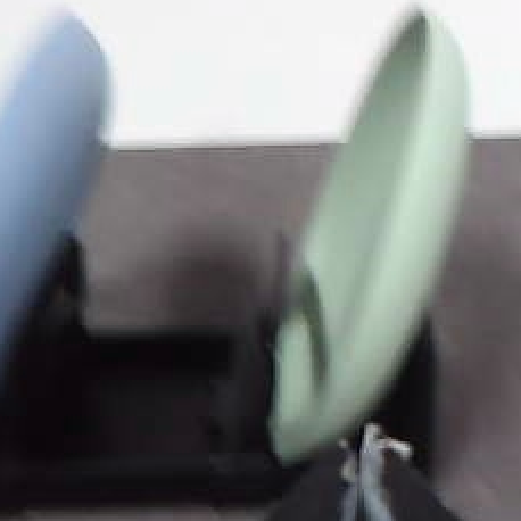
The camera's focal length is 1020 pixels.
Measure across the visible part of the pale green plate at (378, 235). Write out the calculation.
Actual size ≈ 17.4 cm
Edges: (297, 457), (450, 36)
Apparent size = √((450 − 297)² + (457 − 36)²) = 448 px
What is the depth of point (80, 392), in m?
0.48
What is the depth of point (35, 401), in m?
0.44
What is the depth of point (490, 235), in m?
0.64
